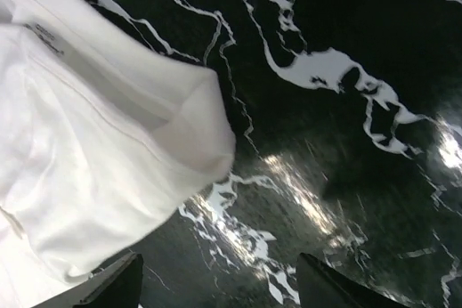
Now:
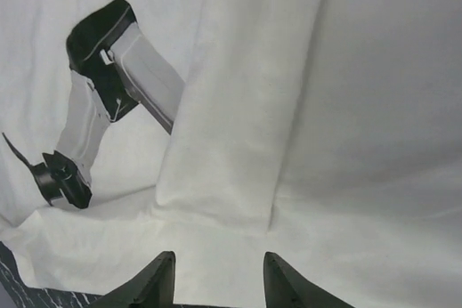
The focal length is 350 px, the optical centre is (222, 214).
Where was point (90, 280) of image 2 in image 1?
out of view
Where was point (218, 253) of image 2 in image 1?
out of view
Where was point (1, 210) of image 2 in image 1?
out of view
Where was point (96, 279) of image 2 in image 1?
out of view
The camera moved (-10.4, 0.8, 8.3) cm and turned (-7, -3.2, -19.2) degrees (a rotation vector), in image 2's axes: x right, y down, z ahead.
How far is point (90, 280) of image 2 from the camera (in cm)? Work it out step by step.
Match in image 1: out of view, so can't triangulate
Depth ≈ 40.3 cm
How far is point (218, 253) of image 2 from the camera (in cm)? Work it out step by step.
Match in image 1: out of view, so can't triangulate
Depth ≈ 23.8 cm
